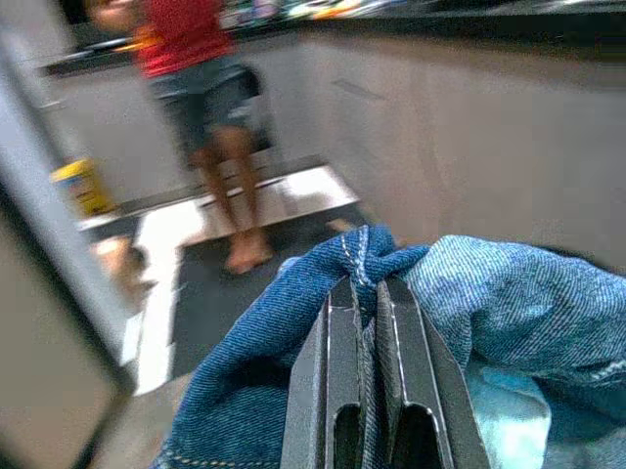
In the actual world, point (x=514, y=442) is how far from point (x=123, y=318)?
approximately 124 cm
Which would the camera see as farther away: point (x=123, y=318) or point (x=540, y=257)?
point (x=123, y=318)
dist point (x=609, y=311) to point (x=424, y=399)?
approximately 6 cm
